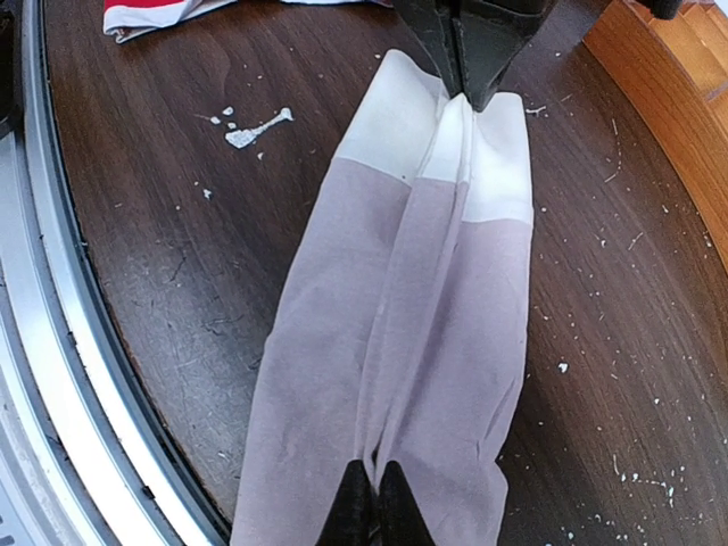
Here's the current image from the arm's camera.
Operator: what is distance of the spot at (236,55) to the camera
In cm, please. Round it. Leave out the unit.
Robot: 17
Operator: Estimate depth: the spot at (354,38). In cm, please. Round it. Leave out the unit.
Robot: 18
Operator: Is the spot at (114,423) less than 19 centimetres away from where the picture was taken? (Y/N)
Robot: Y
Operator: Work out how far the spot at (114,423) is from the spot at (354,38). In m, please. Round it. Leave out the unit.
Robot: 0.22
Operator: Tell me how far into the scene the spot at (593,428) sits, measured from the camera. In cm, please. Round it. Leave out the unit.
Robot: 15
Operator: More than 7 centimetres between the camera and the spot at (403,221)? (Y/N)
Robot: Y
